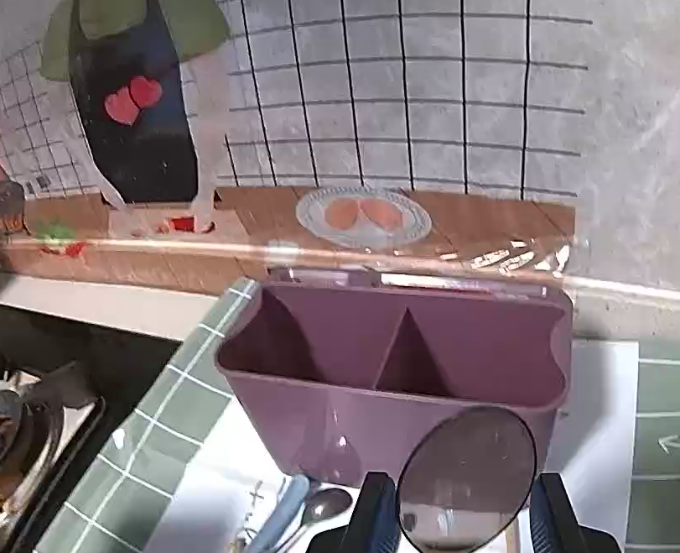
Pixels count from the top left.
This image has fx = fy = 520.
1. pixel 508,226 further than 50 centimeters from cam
No
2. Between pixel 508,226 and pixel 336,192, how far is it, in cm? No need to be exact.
~14 centimeters
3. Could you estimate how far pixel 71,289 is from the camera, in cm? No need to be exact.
~62 centimeters
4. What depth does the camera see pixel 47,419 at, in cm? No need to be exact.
~41 centimeters
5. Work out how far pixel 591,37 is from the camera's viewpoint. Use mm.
~261 millimeters
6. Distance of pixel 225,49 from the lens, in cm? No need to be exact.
~38 centimeters
